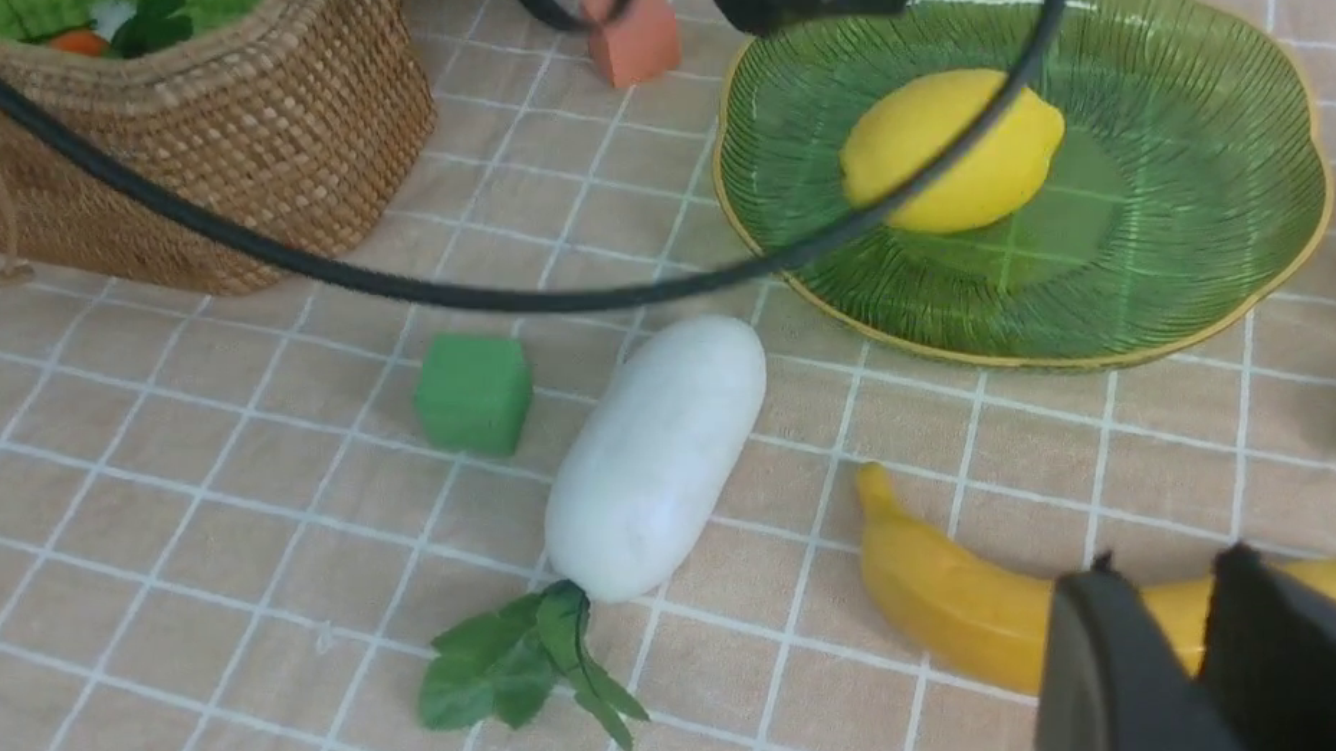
<question>If sunlight bounced off a mirror at the green cube at (473, 396) and landed on the banana, which way in the frame would the reflected light travel, left or right?</question>
<answer>Right.</answer>
<question>Which vertical line of a 3x3 composition grid lies closer to the banana: right or left?</question>
<answer>Right.</answer>
<question>If this photo were flipped horizontally, which side would the basket at (268, 118) be on, left or right?</question>
<answer>Right.</answer>
<question>Suppose the image is rotated 180 degrees. Which of the banana or the white radish would end up nearer the bottom edge?</question>
<answer>The white radish.</answer>
